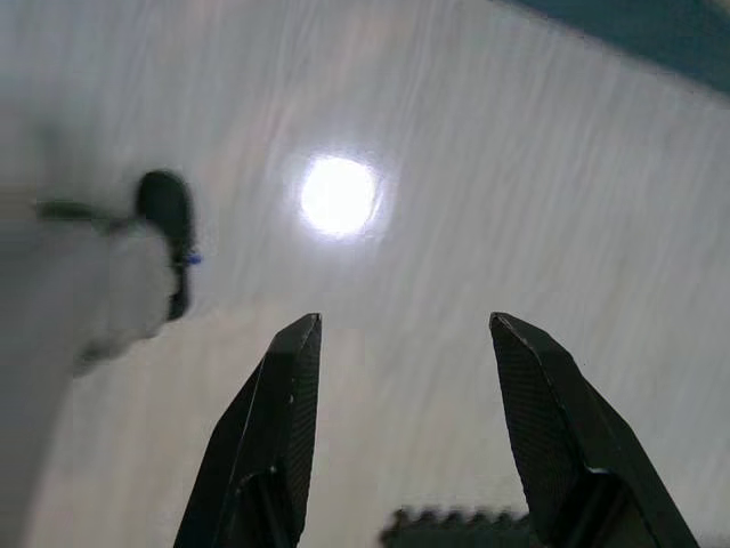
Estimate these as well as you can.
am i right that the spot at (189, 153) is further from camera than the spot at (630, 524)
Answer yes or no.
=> yes
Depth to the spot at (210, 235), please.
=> 61.7cm
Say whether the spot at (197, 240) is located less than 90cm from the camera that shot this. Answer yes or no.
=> yes
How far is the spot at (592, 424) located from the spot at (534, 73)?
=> 70.2cm
